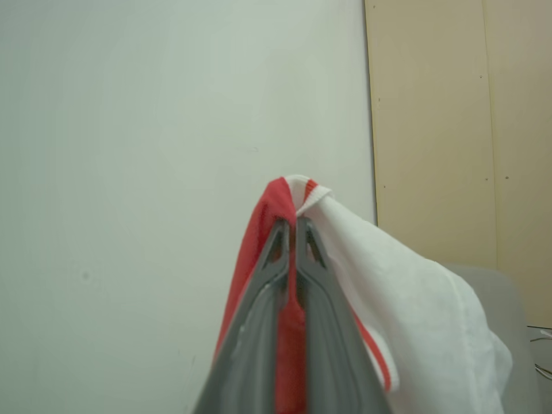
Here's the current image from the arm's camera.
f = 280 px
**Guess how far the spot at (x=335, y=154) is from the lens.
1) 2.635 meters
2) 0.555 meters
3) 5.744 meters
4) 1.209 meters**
4

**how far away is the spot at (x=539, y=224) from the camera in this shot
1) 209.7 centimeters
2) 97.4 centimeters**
2

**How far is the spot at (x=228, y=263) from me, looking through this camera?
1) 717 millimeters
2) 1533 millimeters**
1

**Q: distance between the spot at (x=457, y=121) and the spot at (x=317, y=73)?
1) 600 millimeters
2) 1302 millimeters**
1

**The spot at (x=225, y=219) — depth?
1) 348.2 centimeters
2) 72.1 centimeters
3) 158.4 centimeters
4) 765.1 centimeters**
2

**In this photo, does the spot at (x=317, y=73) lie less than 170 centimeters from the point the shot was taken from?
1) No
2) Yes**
2

